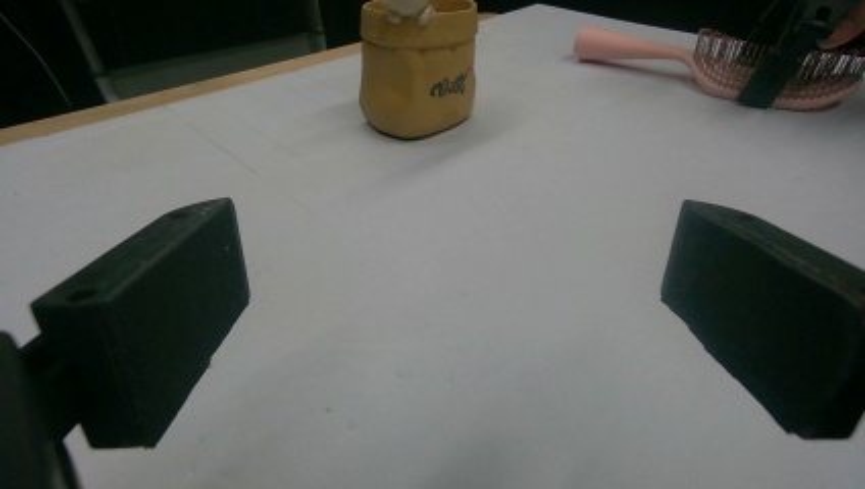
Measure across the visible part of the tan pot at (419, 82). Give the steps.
True span ≈ 6.9 cm
Edges: (416, 137), (419, 25)
Span in pixels = √((419 − 416)² + (137 − 25)²) = 112 px
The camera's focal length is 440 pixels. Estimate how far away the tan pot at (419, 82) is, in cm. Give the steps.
Distance from the camera = focal length × true span ÷ span in pixels = 440 × 6.9 ÷ 112 = 27.1 cm
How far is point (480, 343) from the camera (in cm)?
16.9
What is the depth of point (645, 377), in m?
0.157
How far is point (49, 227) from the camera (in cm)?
22.7
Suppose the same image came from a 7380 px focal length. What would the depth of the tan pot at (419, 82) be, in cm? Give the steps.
Distance from the camera = focal length × true span ÷ span in pixels = 7380 × 6.9 ÷ 112 = 454.7 cm
